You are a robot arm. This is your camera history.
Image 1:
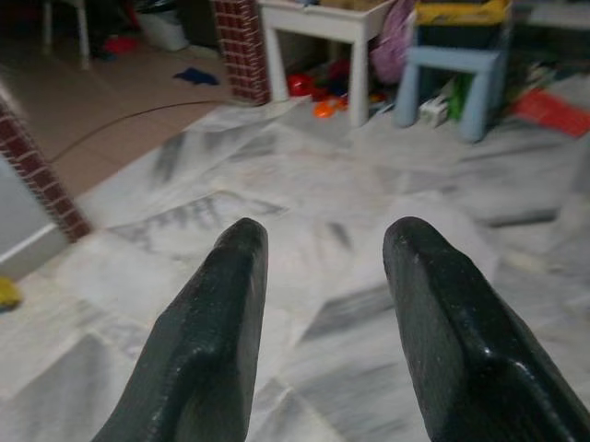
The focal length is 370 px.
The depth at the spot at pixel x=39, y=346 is 88.5 cm.
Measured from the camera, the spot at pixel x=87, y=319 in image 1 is 91.9 cm away.
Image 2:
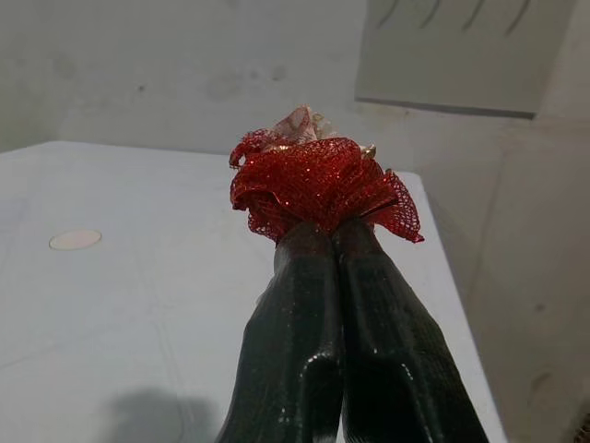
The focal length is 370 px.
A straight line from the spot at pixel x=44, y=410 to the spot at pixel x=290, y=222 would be 20.2 cm long.
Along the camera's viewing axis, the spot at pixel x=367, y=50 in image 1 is 124.3 cm out.
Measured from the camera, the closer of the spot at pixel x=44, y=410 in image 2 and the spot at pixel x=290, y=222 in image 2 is the spot at pixel x=290, y=222 in image 2.
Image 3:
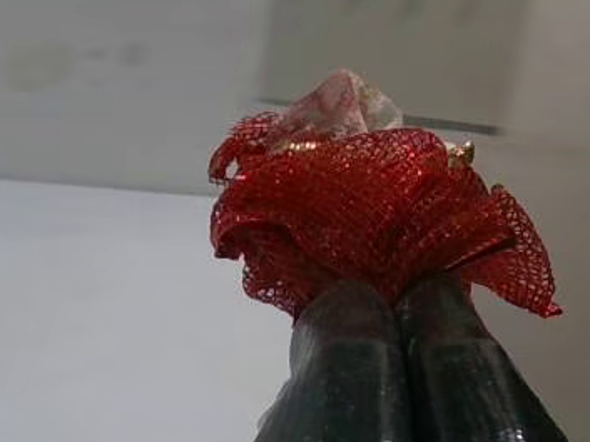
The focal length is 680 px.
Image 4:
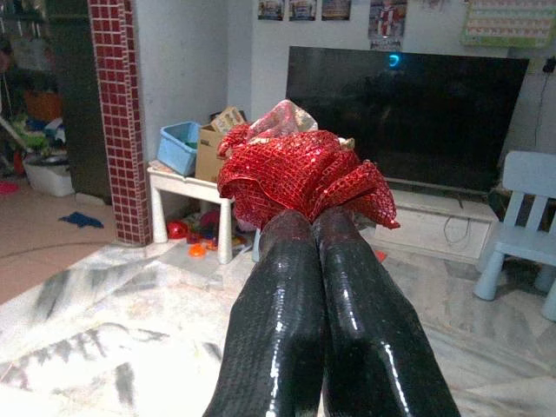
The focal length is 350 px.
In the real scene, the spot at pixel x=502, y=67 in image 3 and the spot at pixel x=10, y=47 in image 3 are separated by 61.7 cm, point to point.
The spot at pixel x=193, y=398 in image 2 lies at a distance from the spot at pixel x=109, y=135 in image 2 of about 78.5 cm.
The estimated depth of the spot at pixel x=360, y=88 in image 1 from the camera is 131.6 cm.
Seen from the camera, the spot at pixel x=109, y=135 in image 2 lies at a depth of 84.8 cm.
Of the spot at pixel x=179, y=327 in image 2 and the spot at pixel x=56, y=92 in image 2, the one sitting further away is the spot at pixel x=56, y=92 in image 2.
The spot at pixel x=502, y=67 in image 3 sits 83.1 cm from the camera.
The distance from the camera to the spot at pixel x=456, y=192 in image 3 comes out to 10.9 cm.
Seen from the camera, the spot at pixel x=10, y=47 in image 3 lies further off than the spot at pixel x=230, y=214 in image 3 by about 77.5 cm.
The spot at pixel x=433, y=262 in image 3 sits 10.5 cm from the camera.
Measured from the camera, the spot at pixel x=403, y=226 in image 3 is 10.5 cm away.
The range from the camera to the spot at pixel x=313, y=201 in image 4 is 11.1 cm.
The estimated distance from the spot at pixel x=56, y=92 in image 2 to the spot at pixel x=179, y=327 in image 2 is 80.8 cm.
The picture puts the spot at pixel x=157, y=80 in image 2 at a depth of 81.5 cm.
